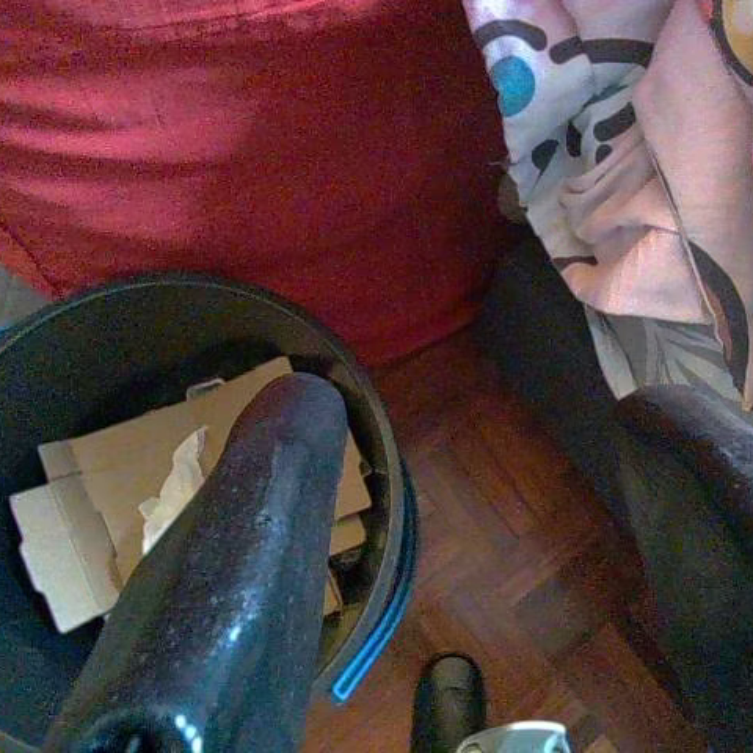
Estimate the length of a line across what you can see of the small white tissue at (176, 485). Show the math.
Physical size ≈ 9.1 cm
Endpoints: (143, 537), (205, 441)
Size in pixels = √((205 − 143)² + (537 − 441)²) = 114 px
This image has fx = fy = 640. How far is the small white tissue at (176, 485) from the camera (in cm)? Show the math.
Depth = focal length × physical size / size in pixels = 640 × 9.1 / 114 = 51.1 cm
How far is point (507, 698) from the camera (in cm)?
63.0
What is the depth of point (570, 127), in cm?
33.6
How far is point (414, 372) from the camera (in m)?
0.723
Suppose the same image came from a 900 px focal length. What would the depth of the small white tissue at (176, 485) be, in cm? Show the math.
Depth = focal length × physical size / size in pixels = 900 × 9.1 / 114 = 71.8 cm
